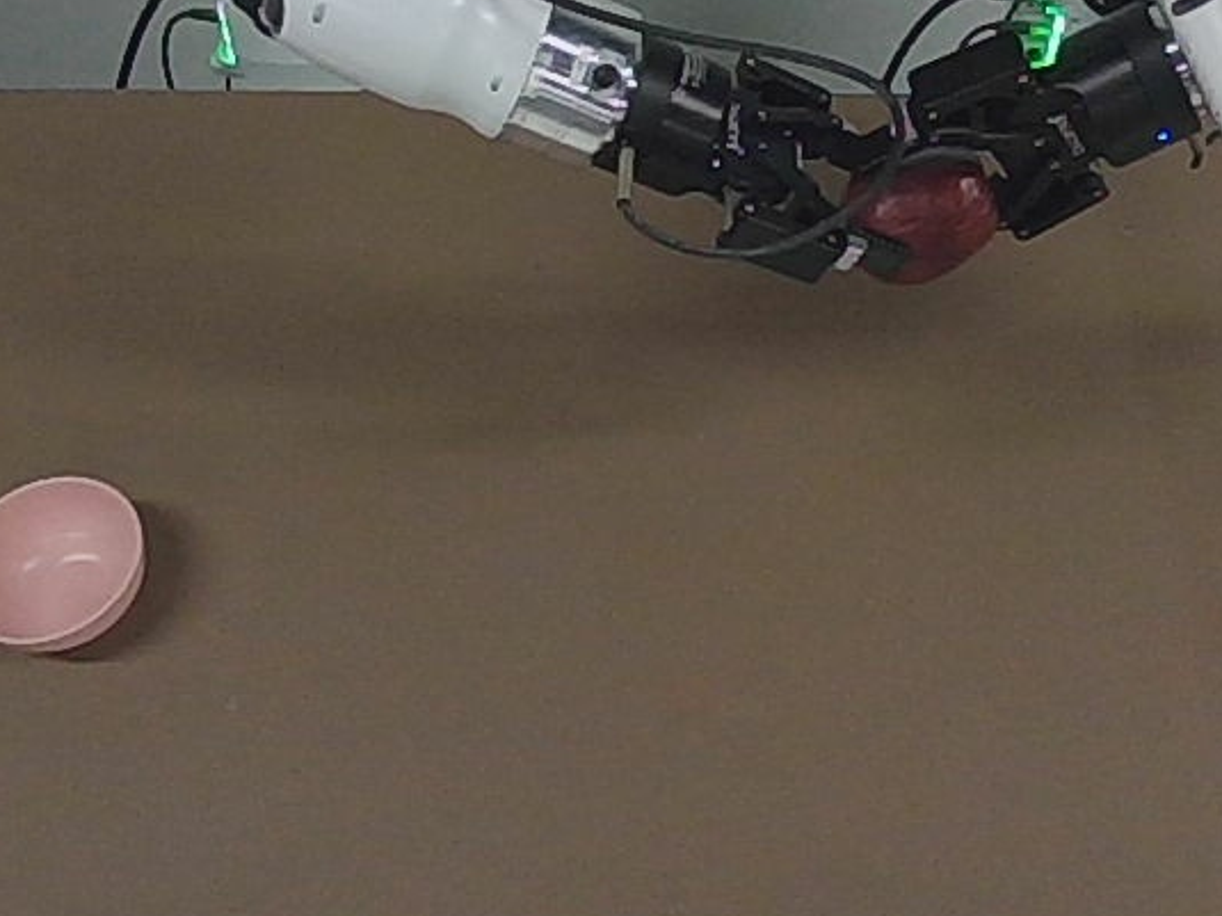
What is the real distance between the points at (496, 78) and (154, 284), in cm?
55.1
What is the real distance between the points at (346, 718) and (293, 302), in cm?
35.1
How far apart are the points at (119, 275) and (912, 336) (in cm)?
62.6
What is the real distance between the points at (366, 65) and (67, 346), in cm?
53.4
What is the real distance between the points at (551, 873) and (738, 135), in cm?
45.4
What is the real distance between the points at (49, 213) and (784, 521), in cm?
65.5
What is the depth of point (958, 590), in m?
0.958
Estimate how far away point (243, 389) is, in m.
1.048
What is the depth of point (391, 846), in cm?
85.3
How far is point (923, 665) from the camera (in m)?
0.926
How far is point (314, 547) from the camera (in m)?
0.972
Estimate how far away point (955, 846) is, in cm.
85.8
